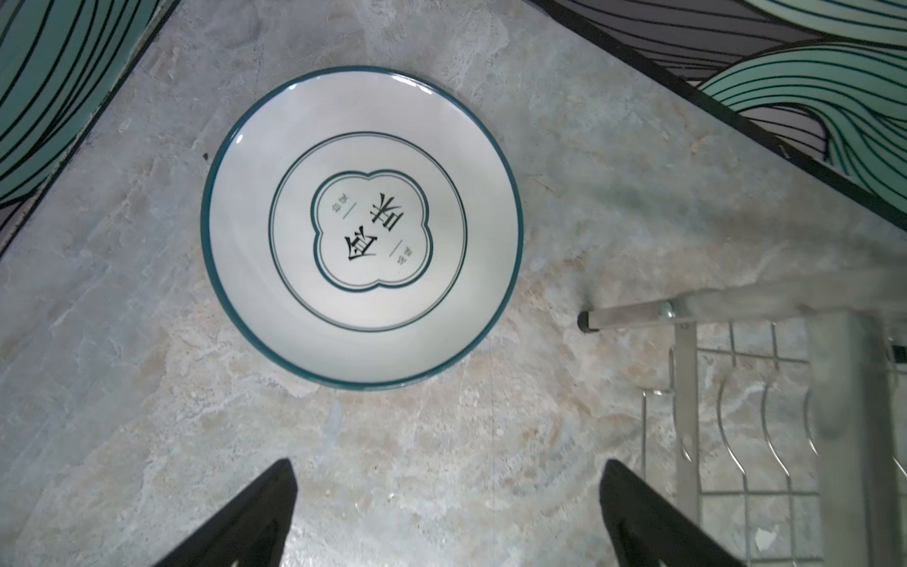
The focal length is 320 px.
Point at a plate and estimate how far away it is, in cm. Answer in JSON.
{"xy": [363, 217], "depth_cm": 22.4}
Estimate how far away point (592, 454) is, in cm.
23.2
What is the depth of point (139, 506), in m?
0.18
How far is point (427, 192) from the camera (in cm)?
23.5
